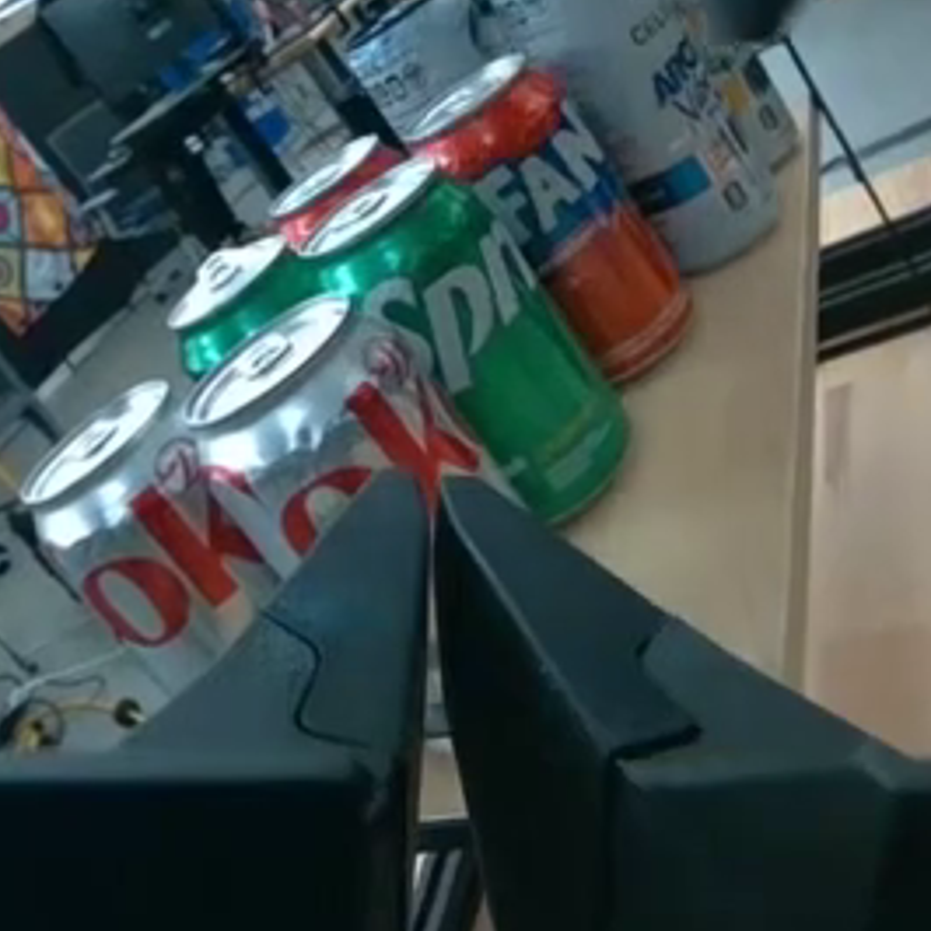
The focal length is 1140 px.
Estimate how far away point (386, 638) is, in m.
0.071
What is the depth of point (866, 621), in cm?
46.0
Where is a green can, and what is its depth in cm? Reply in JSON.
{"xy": [257, 281], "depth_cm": 38.4}
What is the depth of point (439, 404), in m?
0.292
